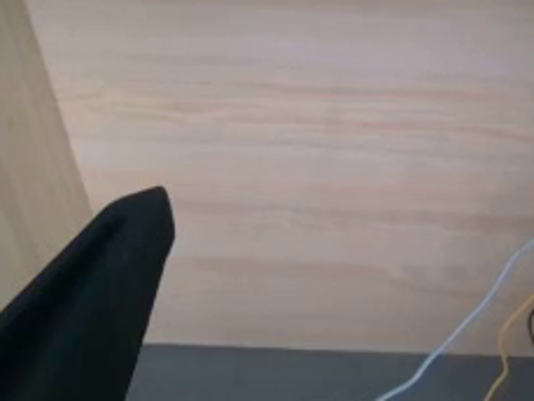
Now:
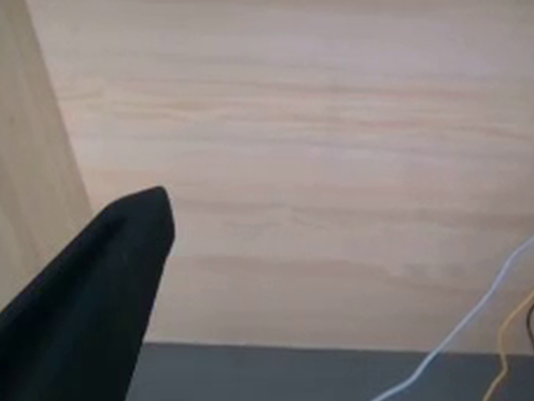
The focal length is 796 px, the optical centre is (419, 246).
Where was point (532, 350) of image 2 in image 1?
out of view
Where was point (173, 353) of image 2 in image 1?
[174, 354]
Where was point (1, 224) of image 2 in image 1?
[0, 226]
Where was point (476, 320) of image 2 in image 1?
[477, 322]
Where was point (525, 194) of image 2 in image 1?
[526, 196]
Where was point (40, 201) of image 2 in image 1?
[40, 203]
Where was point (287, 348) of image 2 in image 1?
[288, 349]
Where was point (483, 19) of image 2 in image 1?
[484, 21]
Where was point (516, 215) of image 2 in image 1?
[517, 217]
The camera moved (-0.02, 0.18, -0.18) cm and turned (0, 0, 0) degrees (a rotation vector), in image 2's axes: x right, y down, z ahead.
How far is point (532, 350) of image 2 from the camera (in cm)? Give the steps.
In image 1: out of view, so can't triangulate
Depth ≈ 127.6 cm
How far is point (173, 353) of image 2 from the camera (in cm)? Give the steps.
In image 1: (174, 354)
Lens distortion: small
Without the rotation = (174, 354) rotated by (0, 0, 0) degrees = (174, 354)
Shift in x = 174 - 173 = 1 px, too small to triangulate
Depth ≈ 125.8 cm
